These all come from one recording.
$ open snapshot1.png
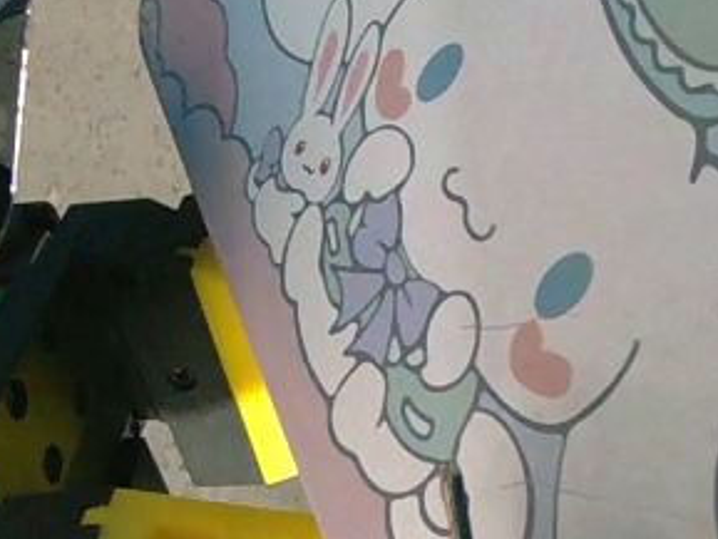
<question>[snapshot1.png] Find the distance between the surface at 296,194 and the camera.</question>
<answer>0.134 m</answer>
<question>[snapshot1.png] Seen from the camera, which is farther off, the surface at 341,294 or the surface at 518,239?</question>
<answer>the surface at 341,294</answer>
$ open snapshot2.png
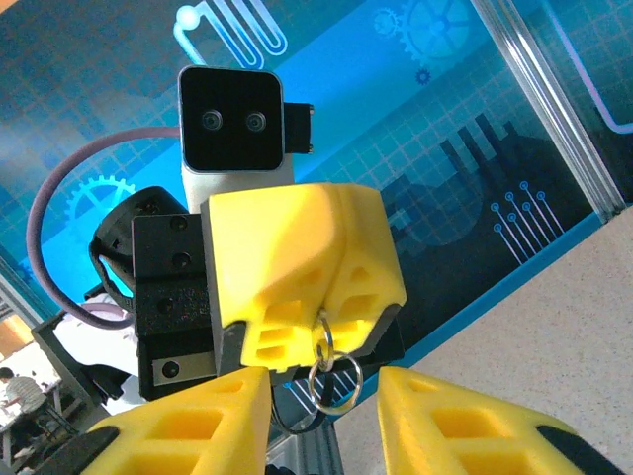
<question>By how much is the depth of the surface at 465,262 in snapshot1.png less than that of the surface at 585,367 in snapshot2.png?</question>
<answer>0.384 m</answer>
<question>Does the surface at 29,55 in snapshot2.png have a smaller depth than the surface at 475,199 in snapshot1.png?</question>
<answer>nope</answer>
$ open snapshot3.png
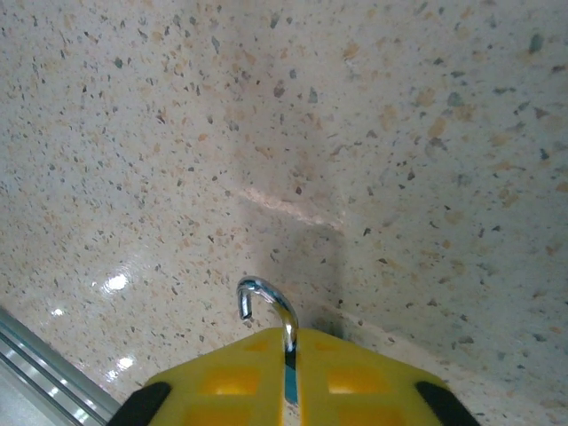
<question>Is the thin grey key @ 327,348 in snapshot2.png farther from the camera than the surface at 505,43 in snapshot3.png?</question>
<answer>yep</answer>
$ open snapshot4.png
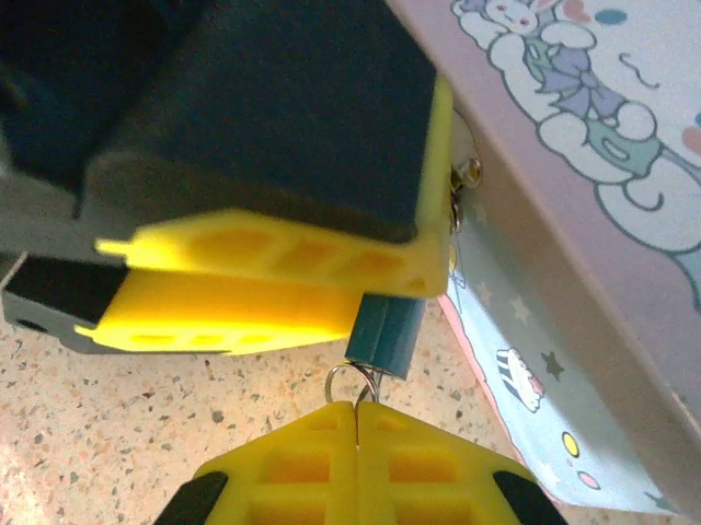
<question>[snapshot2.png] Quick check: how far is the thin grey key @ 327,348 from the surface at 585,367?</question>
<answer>0.531 m</answer>
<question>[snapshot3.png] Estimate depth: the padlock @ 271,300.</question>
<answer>0.104 m</answer>
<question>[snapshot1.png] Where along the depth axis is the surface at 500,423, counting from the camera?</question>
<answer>0.102 m</answer>
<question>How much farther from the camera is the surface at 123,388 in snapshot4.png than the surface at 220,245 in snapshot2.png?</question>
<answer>0.038 m</answer>
